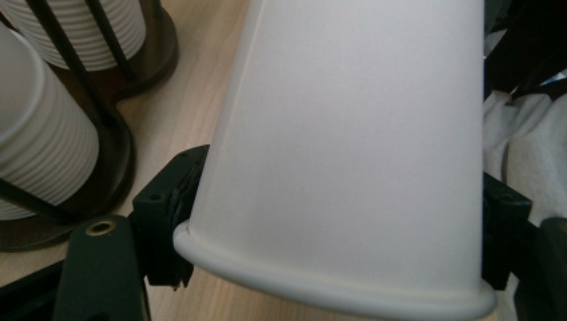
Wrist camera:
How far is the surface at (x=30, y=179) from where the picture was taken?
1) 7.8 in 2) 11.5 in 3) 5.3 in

3) 5.3 in

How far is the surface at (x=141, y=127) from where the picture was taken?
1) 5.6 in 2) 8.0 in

2) 8.0 in

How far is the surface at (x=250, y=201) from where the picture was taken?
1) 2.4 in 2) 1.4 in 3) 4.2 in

1) 2.4 in

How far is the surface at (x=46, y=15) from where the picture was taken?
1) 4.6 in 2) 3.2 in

1) 4.6 in

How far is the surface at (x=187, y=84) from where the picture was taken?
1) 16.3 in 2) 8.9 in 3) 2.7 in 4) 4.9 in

2) 8.9 in

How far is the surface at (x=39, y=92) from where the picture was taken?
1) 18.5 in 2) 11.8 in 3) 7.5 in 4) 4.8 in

4) 4.8 in

